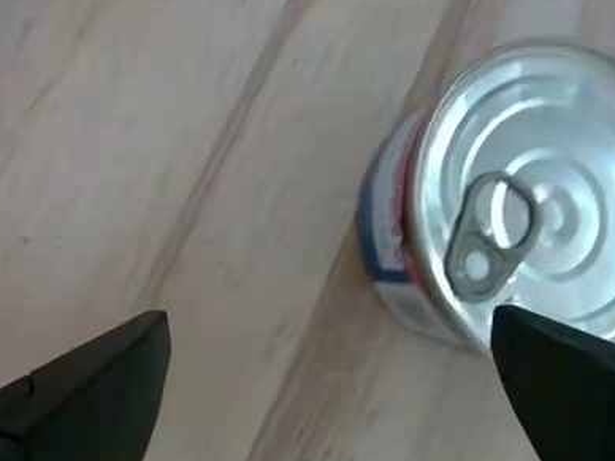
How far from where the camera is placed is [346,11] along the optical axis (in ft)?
0.530

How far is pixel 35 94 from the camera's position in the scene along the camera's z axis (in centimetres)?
13.4

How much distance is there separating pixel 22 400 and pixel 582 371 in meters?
0.081

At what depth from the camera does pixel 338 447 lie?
15.3 centimetres

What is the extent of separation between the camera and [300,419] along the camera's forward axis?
15.0 cm

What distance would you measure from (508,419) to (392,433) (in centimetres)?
4.2

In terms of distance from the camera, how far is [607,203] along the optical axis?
0.131 metres

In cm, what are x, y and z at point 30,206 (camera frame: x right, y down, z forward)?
(-7.3, -0.6, 13.2)

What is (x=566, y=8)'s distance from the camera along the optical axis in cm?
18.6

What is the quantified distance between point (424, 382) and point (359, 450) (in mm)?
29

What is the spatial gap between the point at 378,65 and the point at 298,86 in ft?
0.090

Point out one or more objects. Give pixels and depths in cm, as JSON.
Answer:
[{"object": "tin", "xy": [547, 182], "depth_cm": 12.9}]

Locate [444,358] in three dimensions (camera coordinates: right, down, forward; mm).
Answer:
(43, 41, 165)

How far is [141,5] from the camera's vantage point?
0.143 meters

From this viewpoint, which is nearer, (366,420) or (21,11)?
(21,11)

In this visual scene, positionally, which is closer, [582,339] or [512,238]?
[582,339]

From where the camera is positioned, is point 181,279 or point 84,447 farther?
point 181,279

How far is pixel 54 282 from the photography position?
5.23 inches
